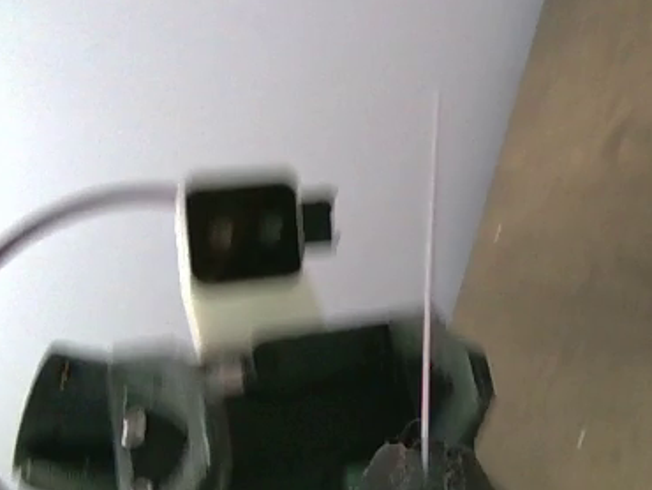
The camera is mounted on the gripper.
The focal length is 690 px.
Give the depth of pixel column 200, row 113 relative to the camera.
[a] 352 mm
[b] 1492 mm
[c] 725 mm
[c]
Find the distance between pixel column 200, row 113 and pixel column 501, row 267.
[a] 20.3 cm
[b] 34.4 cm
[b]
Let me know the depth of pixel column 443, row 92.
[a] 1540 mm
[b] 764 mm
[b]
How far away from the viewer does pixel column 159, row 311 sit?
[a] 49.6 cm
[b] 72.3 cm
[b]
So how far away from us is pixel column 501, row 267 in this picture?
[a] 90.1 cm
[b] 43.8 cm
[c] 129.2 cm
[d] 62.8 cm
[d]
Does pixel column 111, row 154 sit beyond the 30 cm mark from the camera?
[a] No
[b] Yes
[b]
